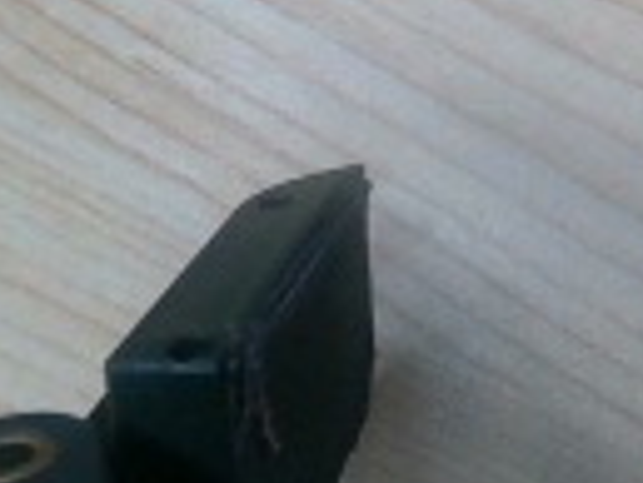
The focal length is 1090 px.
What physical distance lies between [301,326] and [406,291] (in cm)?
3.8

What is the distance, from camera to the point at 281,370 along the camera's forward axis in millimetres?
74

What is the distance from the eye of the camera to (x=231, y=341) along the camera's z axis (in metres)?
0.069

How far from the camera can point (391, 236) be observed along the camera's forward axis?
0.119m

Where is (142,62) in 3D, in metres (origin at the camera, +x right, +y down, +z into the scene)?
(-0.020, -0.022, 0.136)

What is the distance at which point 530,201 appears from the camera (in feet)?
0.383

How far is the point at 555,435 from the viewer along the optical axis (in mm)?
104

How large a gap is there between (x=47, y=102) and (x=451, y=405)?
6.1 centimetres

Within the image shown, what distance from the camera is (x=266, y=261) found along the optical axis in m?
0.079

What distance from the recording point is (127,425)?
0.070 metres

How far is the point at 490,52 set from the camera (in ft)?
0.417

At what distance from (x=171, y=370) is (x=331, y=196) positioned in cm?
2.6

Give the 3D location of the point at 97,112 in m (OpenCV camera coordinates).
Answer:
(-0.025, -0.015, 0.134)

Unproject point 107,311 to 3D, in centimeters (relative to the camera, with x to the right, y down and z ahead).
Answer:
(-2.1, 0.7, 12.1)

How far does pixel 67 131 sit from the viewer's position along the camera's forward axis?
0.437ft

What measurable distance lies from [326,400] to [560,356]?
34 mm
